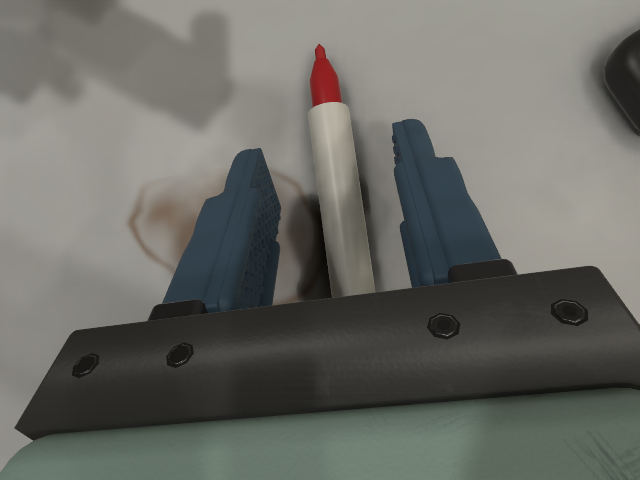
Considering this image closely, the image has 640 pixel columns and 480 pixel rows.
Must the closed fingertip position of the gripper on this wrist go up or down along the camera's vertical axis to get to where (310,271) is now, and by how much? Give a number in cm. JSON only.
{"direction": "down", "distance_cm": 4.1}

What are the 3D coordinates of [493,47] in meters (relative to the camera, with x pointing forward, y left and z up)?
(0.177, -0.077, 0.085)

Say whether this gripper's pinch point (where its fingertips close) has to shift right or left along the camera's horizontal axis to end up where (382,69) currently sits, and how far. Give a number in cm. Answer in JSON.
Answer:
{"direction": "right", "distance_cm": 2.4}

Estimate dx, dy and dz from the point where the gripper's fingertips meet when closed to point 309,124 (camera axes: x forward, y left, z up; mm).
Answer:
(22, 9, 23)

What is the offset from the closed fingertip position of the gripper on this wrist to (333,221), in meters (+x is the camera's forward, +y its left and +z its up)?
(0.010, -0.001, -0.020)

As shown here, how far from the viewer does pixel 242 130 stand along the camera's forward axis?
189mm

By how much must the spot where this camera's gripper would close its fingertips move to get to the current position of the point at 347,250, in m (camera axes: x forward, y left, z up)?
(0.007, -0.006, -0.031)

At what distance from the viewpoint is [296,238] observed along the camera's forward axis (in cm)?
17.9

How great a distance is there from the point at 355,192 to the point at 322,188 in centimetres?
1.4

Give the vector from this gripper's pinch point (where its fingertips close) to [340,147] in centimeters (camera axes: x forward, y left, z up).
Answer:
(1.3, -0.4, 1.1)

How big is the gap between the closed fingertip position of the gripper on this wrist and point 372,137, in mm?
39

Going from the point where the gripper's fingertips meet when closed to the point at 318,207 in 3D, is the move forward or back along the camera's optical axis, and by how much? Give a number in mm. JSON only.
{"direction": "forward", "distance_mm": 29}

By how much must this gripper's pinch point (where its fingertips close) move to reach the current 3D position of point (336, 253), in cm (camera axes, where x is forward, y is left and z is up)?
(0.8, -0.2, -3.2)

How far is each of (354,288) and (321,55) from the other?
0.10 metres

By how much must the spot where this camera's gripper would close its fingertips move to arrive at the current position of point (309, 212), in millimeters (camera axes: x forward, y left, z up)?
(29, 9, -15)

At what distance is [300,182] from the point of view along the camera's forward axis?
18.2cm

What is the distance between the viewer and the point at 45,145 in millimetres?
203

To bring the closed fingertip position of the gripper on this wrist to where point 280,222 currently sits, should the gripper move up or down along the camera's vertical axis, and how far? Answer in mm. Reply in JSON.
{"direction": "down", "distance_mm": 19}

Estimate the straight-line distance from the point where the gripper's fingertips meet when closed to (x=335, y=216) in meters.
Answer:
0.02

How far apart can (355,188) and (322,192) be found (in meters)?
0.01
